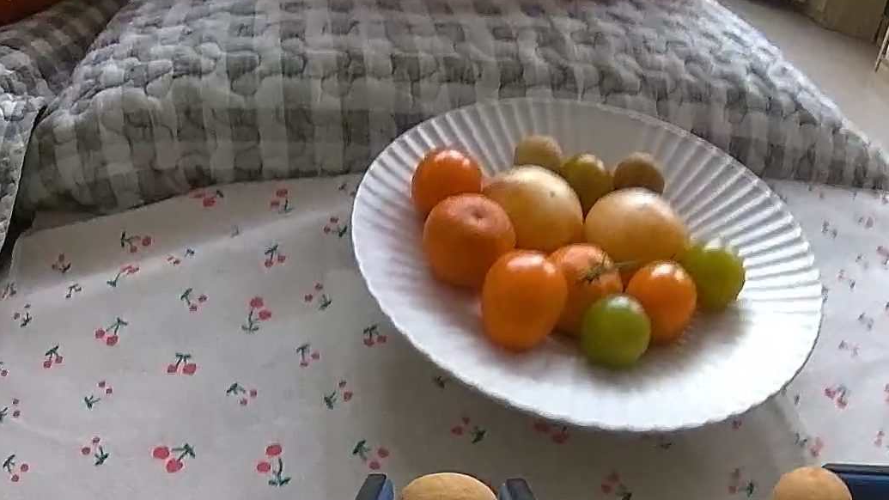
Q1. Please say which way the white ribbed plate at (738, 356) must be moved horizontally for it to be centred in this photo.
A1. left

Q2. In terms of the image's left and right, which way does the cherry-print cloth at (194, 360) go to reach the small yellow fruit at (542, 209)?
A2. right

Q3. From the camera's view, compared with the white ribbed plate at (738, 356), is the larger orange fruit at (465, 236) right or left?
A3. left

Q4. Would the larger orange fruit at (465, 236) turn out narrow enough for fingers spreading to 7 centimetres?
A4. yes

Q5. To head to the cherry-print cloth at (194, 360), should the larger orange fruit at (465, 236) move down or up in the image?
A5. down

Q6. Relative to the larger orange fruit at (465, 236), is the white ribbed plate at (738, 356) up or down in the image?
A6. down

